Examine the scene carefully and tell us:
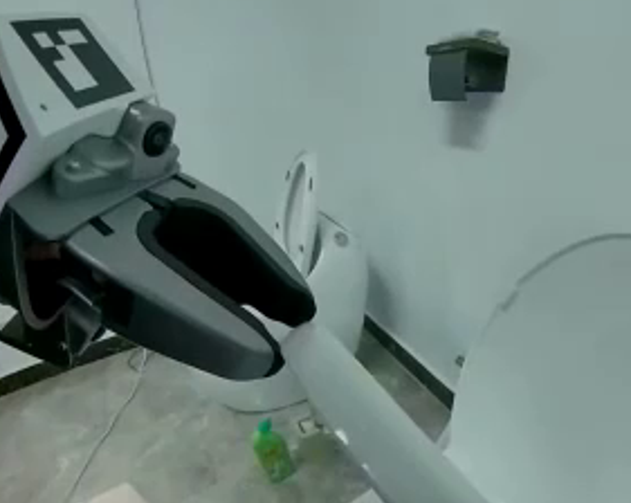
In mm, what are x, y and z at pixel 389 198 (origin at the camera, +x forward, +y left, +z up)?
(1205, -246, 188)

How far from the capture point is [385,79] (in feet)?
3.71

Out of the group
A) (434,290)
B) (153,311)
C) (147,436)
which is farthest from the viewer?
(147,436)

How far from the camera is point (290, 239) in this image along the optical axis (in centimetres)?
121.7

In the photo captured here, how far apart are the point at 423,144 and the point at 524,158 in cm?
37.1

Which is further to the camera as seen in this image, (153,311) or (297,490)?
(297,490)

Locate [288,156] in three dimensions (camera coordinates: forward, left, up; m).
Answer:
(1.727, 0.134, 0.445)

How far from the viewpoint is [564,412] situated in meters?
0.29

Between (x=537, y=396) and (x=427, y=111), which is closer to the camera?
(x=537, y=396)

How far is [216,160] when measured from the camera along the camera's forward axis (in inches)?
65.35

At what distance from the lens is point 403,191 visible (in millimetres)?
1120

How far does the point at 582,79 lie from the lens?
0.50 meters

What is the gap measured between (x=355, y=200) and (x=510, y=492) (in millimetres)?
1236

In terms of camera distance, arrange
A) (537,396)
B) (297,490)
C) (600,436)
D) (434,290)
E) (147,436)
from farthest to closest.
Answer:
(147,436) > (434,290) > (297,490) > (537,396) > (600,436)

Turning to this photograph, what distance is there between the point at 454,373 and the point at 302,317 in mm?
961

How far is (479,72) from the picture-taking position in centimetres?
68.4

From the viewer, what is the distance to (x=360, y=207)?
141.5 centimetres

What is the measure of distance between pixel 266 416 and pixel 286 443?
20.8cm

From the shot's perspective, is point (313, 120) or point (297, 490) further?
point (313, 120)

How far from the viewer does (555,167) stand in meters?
0.58

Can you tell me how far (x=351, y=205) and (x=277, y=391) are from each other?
80.0 centimetres

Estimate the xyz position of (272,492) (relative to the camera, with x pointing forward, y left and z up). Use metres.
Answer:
(0.858, 0.171, -0.662)

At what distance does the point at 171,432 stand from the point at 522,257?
4.142ft
